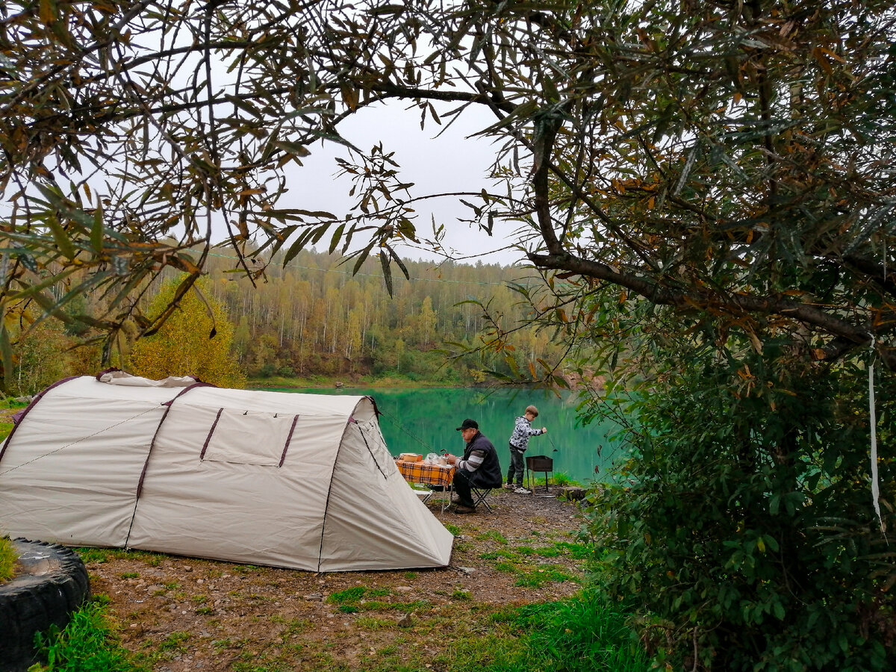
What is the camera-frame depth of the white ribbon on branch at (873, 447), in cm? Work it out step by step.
Opposite edges: (872, 336), (883, 533)
Physical size parallel to the image plane: about 35.0 cm
Size in pixels = sqrt((883 - 872)^2 + (533 - 336)^2) = 197 px
Focal length: about 620 px
Distance from the camera = focal length * physical size / size in pixels = 620 * 35.0 / 197 = 110.2 cm
